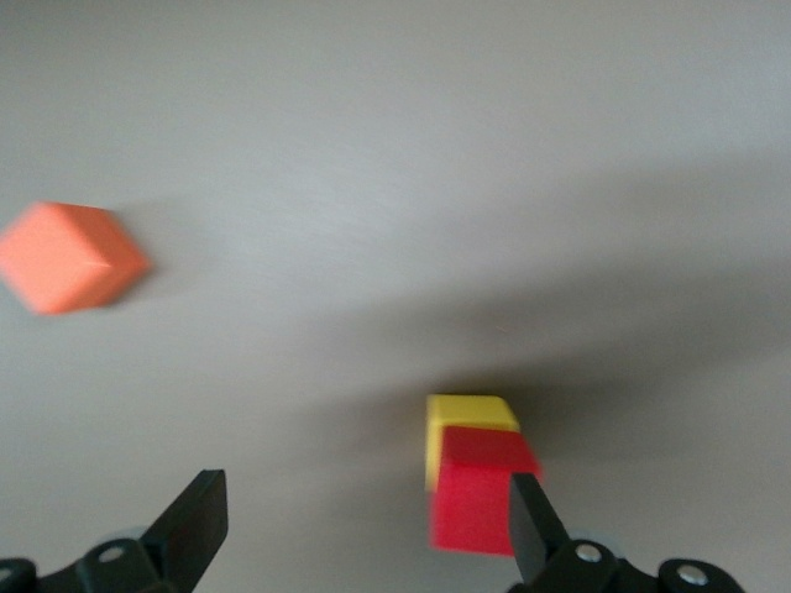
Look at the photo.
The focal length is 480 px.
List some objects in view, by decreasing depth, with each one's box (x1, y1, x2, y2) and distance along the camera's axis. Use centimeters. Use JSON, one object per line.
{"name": "yellow cube", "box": [425, 394, 519, 492], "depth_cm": 29.6}
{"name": "orange cube", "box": [0, 203, 151, 315], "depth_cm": 27.6}
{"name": "red cube", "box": [430, 426, 540, 556], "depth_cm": 22.7}

